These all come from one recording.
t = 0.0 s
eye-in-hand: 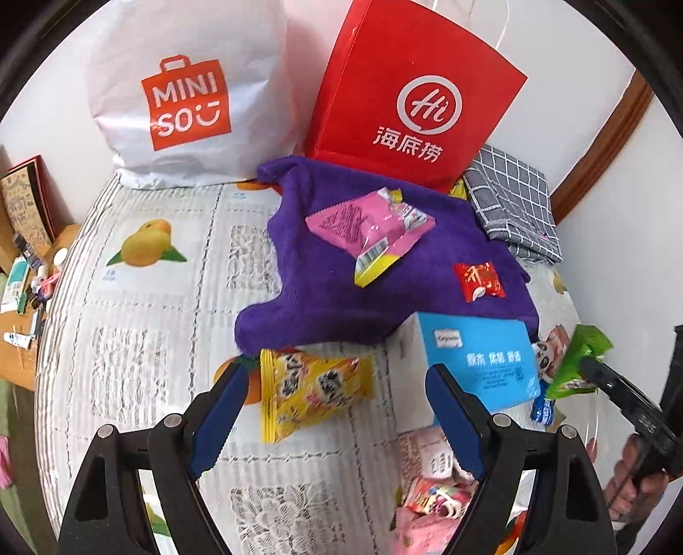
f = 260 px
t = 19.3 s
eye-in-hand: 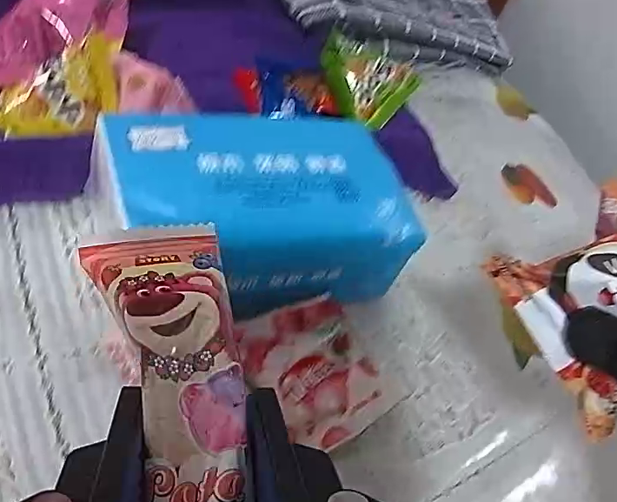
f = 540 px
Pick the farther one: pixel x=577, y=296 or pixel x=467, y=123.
pixel x=467, y=123
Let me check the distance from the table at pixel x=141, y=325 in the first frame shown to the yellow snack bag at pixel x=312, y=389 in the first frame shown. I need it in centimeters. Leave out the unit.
15
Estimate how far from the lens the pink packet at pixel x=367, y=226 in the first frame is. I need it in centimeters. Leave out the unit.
22
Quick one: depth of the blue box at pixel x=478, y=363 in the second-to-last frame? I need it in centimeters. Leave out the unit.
18
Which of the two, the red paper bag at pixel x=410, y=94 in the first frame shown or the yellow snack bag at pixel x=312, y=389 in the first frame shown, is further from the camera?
red paper bag
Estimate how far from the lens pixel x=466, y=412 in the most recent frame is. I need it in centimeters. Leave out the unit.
28
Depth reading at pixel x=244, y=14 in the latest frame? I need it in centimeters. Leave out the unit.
43
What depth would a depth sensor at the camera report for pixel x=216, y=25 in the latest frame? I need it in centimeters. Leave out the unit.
42
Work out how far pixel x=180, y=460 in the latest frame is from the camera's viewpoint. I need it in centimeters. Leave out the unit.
10
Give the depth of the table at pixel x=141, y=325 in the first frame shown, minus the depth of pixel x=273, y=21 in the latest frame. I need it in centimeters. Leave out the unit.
-26
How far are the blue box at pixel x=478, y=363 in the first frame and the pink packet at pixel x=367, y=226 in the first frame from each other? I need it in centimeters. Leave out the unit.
15
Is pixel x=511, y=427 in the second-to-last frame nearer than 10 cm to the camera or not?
yes
